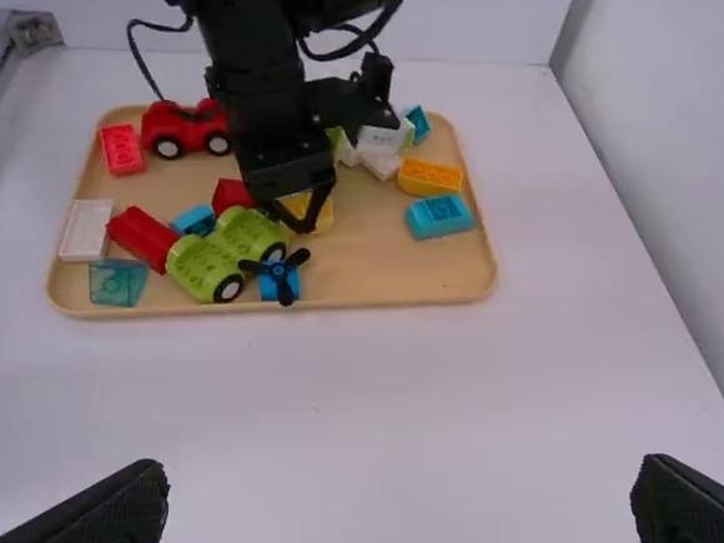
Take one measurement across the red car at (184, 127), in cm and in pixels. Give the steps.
Physical size ≈ 4.8 cm
Edge pixels: (183, 107), (186, 154)
Apparent size = √((186 − 183)² + (154 − 107)²) = 47 px
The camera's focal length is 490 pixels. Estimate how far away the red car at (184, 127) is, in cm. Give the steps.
Distance from the camera = focal length × physical size ÷ apparent size = 490 × 4.8 ÷ 47 = 50.0 cm
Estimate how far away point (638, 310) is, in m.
0.467
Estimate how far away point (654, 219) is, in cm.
53.9
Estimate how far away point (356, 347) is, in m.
0.404
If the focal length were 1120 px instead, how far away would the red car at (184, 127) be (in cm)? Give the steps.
Distance from the camera = focal length × physical size ÷ apparent size = 1120 × 4.8 ÷ 47 = 114.4 cm
